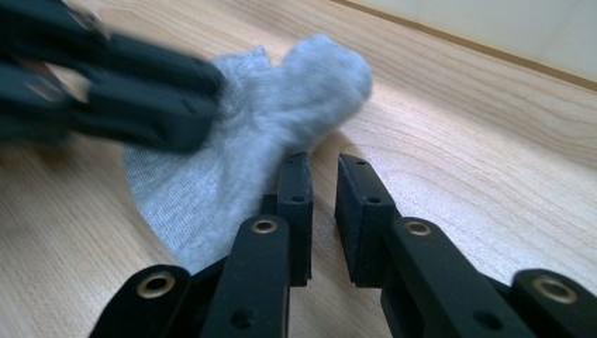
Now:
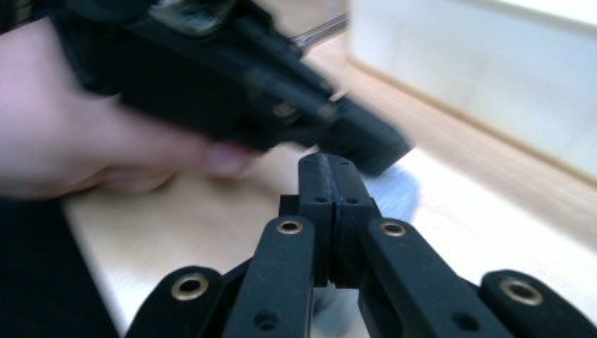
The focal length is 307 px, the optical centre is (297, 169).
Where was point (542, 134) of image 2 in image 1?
[520, 27]
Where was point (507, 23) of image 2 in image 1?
out of view
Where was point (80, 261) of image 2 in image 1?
out of view
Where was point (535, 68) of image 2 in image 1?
out of view
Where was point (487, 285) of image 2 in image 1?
on the gripper
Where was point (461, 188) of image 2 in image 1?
[421, 115]
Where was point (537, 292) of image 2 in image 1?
on the gripper
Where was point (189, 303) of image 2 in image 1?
on the gripper
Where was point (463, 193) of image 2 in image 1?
[425, 122]
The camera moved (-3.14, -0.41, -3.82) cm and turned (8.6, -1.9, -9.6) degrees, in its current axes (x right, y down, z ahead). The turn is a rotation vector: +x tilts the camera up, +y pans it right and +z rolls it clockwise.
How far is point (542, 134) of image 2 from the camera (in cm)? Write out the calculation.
Match in image 1: (520, 27)
Lens distortion: small
Corrected for the turn = (520, 27) rotated by (-8.6, 1.9, 9.6) degrees = (541, 115)
Shift in y = 115 - 134 = -19 px
Pixels from centre = 115 - 169 = -54 px
Depth = (focal length × move down - pixels from centre × move ahead) / shift = (307 × (-0.41) - (-54) × (-3.82)) / (-19) = (-125.87 - 206.28) / (-19) = -332.15 / (-19) = 17.5 cm
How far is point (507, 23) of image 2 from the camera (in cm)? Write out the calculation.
Match in image 1: out of view, so can't triangulate
Estimated depth ≈ 15.3 cm
